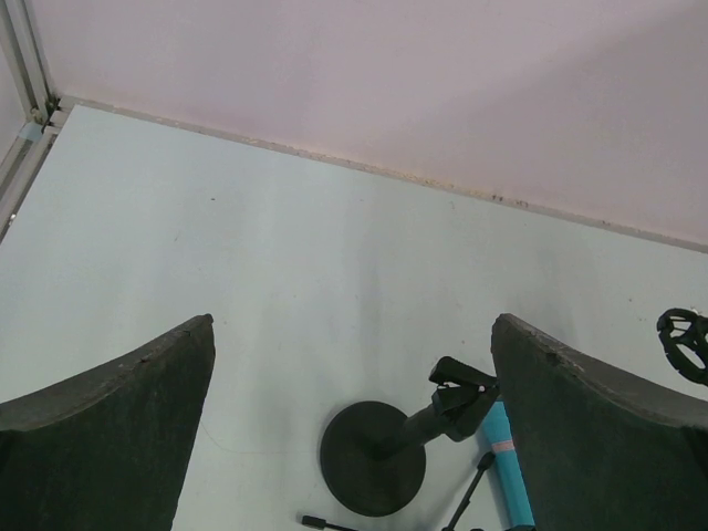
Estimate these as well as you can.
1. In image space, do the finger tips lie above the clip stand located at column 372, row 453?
yes
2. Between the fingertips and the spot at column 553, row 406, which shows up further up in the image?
the fingertips
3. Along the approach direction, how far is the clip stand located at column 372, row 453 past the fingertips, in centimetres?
8.0
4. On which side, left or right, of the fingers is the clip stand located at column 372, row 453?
right
